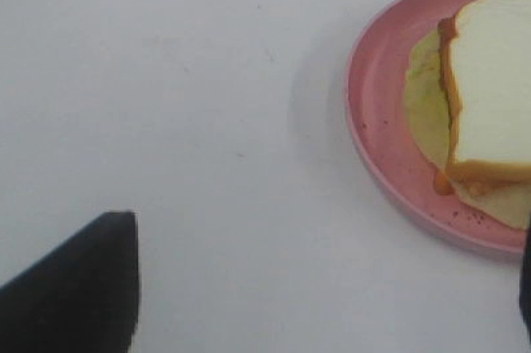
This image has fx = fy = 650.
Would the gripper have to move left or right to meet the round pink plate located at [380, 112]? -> right
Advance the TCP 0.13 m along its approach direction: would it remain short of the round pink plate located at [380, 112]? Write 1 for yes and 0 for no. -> 1
